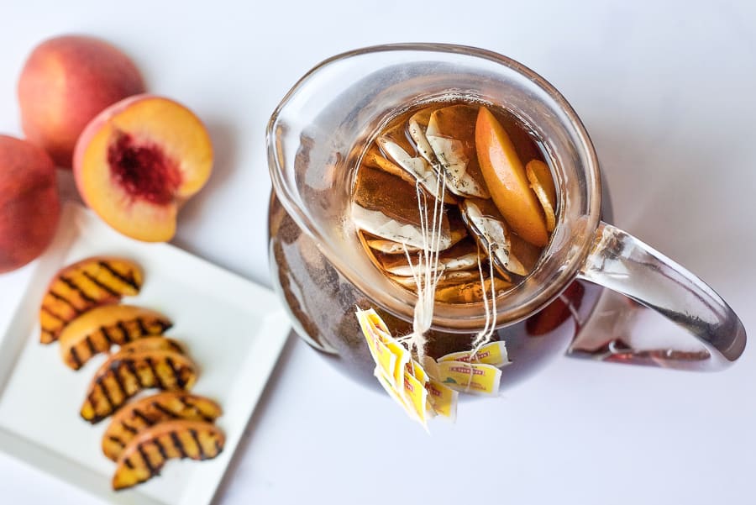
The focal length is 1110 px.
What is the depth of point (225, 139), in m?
0.64
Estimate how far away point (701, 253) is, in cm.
60.4
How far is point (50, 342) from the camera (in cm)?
64.3
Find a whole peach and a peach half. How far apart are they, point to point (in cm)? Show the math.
Whole peach: pixel (70, 89), depth: about 61.1 cm
Peach half: pixel (143, 164), depth: about 61.3 cm
Offset in the image plane: about 5.7 cm
Depth offset = 61.3 - 61.1 = 0.2 cm
Distance = sqrt(offset in the image plane^2 + depth offset^2) = sqrt(5.7^2 + 0.2^2) = 5.7 cm
